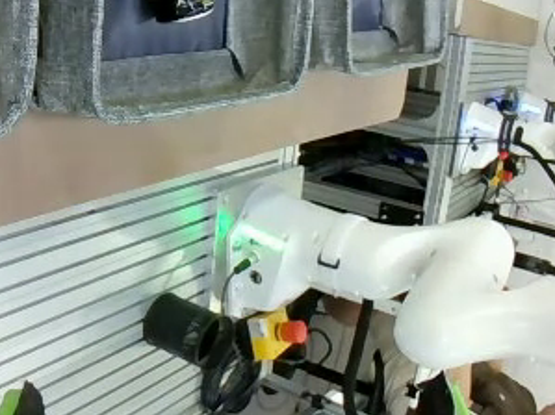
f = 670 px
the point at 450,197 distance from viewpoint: 205 centimetres
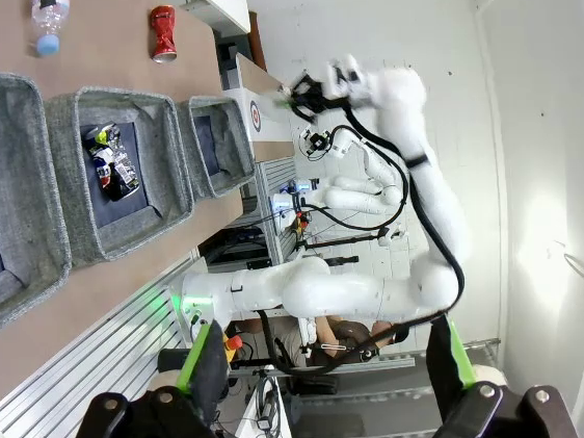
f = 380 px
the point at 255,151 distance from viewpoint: 196 centimetres
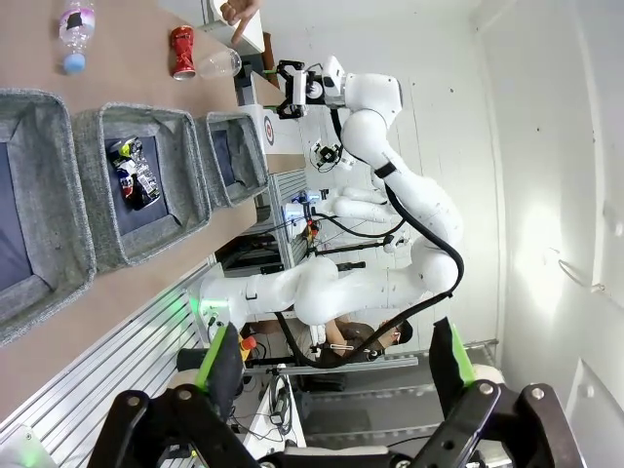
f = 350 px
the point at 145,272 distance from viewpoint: 56 centimetres
